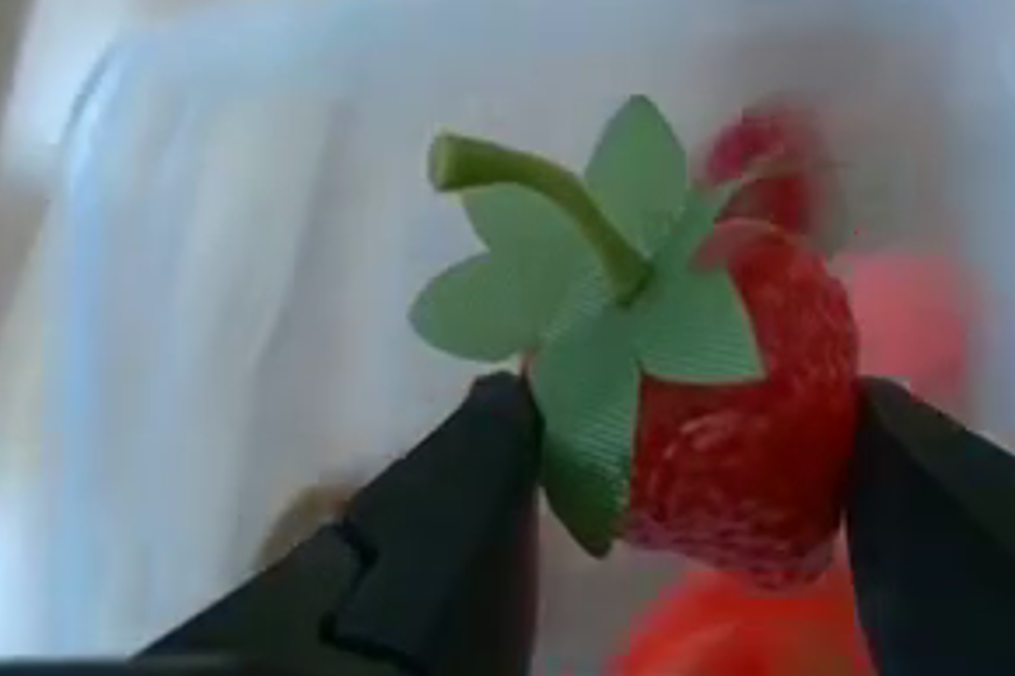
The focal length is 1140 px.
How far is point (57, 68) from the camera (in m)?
0.310
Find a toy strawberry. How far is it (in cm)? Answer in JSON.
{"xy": [663, 306], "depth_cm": 10.0}
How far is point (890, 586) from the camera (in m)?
0.089
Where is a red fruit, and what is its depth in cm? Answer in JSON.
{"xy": [740, 446], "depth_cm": 9.6}
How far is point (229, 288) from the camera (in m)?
0.280
